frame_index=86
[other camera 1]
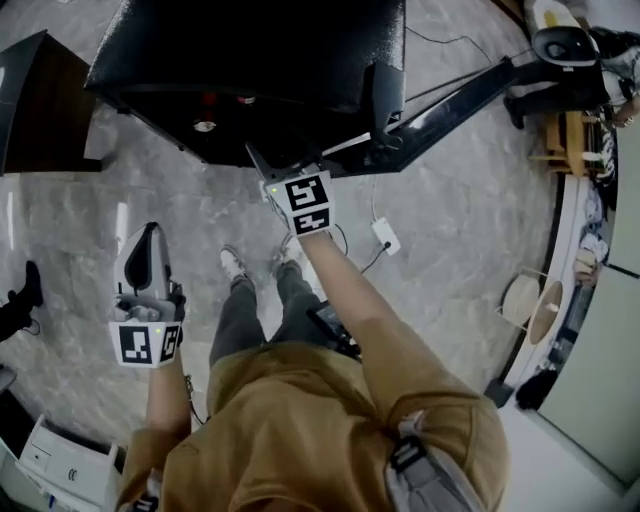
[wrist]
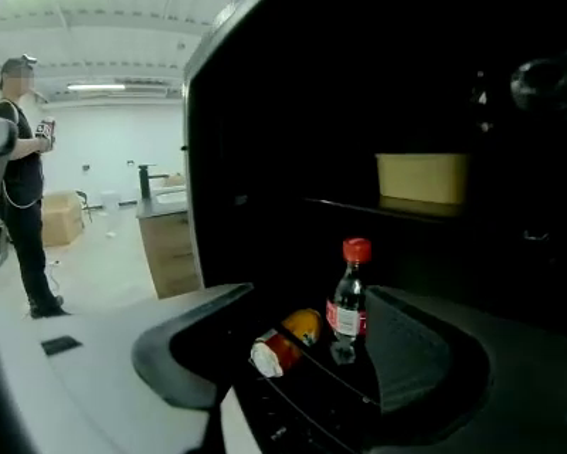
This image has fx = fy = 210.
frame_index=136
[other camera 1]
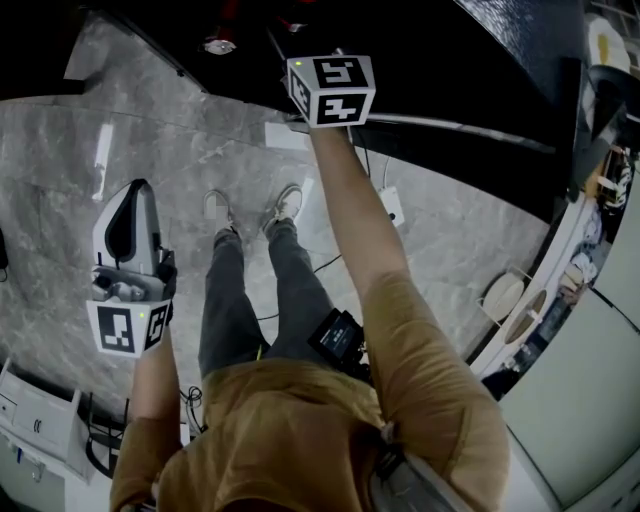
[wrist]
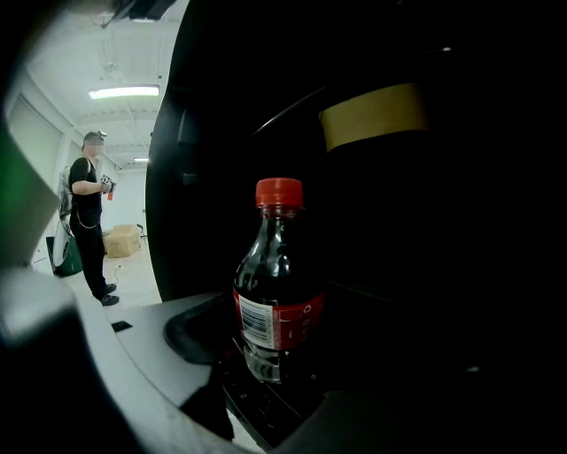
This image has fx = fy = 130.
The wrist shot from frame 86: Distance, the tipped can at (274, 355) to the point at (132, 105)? approximately 261.4in
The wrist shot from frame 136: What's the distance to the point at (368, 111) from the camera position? approximately 2.9in
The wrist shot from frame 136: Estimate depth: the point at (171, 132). approximately 5.5in
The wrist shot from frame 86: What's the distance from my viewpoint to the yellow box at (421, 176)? approximately 7.0in
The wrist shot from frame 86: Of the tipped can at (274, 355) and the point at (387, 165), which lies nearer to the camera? the point at (387, 165)
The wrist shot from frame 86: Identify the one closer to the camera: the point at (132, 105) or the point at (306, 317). the point at (306, 317)
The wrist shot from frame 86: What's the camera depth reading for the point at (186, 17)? approximately 78.7in
